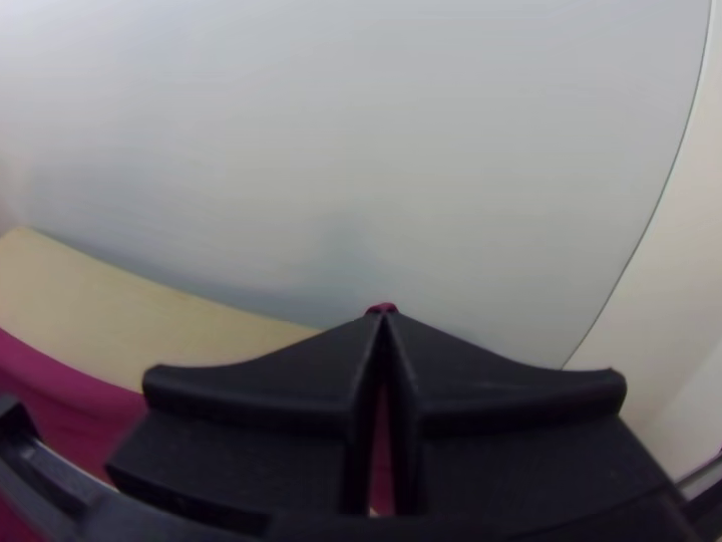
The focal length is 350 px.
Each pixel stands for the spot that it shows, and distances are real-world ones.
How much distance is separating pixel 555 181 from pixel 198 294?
0.72 meters

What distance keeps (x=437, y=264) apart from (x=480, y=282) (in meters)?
0.10

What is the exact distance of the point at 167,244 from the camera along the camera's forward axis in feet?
1.96

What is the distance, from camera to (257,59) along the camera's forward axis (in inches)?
16.74

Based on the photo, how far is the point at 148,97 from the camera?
17.63 inches

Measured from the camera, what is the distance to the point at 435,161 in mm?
509

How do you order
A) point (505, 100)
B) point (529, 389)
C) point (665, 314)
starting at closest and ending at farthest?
point (529, 389) → point (505, 100) → point (665, 314)

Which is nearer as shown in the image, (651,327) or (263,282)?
(263,282)

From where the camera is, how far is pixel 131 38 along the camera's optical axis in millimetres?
385

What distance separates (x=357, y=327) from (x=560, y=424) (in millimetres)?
54

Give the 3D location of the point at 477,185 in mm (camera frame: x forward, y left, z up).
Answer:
(528, -191, 138)

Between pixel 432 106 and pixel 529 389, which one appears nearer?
pixel 529 389

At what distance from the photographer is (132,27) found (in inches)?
14.72

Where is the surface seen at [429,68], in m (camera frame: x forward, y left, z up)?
(0.430, -0.097, 0.292)

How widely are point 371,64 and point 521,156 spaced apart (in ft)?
0.93

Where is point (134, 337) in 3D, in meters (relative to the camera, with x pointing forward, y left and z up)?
(0.491, 0.387, -0.125)

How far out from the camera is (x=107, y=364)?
1.399ft

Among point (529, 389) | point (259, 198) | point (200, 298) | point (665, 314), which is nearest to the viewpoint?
point (529, 389)

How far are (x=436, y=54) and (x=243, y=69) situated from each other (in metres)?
0.29

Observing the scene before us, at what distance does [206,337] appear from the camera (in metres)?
0.55

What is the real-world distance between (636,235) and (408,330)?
772 millimetres

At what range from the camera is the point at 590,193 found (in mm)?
528

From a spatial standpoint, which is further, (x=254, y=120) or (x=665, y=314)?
(x=665, y=314)
